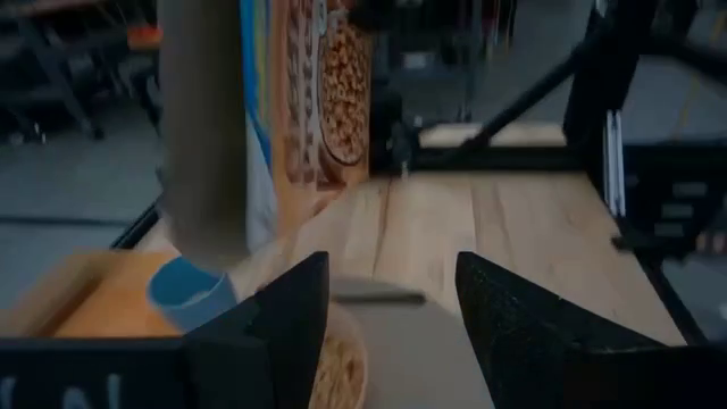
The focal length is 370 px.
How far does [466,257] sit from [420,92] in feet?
9.322

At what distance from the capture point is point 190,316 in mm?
355

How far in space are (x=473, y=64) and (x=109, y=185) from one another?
2.674m

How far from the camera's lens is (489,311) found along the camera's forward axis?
84mm

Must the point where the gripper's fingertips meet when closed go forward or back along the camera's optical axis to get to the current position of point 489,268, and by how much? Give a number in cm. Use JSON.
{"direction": "back", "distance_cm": 1.9}

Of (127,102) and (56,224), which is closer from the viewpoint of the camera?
(56,224)

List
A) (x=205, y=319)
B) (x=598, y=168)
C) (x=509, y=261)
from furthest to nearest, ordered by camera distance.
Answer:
(x=598, y=168) > (x=509, y=261) > (x=205, y=319)

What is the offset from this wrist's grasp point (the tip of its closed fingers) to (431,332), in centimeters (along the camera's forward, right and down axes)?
(30.0, 6.2, 12.0)

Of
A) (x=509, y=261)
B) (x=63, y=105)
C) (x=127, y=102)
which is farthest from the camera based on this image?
(x=127, y=102)

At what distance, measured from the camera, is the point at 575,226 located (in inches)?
20.62

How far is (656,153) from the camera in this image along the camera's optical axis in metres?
0.613

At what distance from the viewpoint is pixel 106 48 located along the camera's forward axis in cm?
309.8

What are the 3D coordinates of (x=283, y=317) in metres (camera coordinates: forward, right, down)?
(0.067, -0.015, 0.020)

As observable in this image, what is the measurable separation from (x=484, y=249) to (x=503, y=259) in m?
0.030

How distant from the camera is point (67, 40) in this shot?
3013mm

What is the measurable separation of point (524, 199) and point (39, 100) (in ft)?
12.723

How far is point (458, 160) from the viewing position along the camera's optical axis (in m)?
0.658

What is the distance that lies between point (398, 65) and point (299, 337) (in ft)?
9.589

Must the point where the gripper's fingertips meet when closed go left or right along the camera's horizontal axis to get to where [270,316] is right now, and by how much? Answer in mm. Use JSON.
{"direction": "left", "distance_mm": 28}

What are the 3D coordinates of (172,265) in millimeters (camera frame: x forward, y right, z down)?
(389, -206, 61)

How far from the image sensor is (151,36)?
8.685 feet

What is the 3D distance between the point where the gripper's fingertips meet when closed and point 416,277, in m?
0.381

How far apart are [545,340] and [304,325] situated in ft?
0.152

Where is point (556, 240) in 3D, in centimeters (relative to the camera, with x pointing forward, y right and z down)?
(50.7, 26.3, 4.5)

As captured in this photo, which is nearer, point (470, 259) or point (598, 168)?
point (470, 259)

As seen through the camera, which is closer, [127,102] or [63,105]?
[63,105]

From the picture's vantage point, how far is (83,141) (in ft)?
9.802
